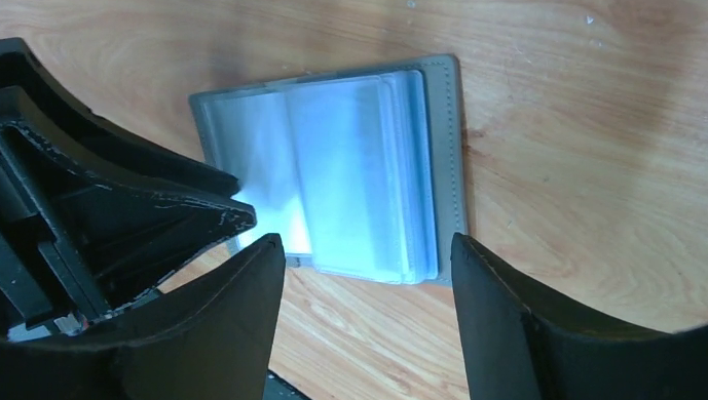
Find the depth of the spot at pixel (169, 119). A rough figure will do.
About 29 cm

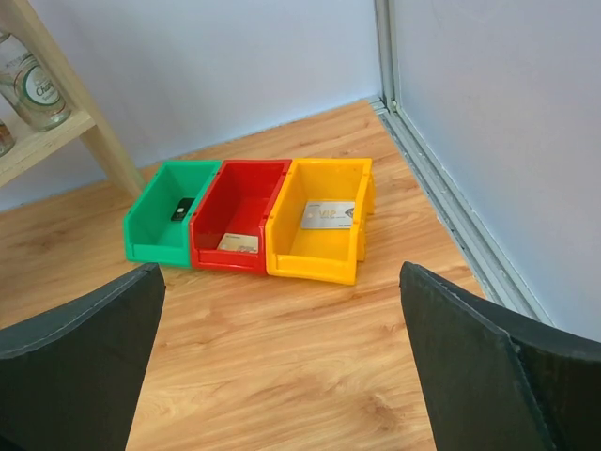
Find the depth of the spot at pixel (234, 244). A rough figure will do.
About 62 cm

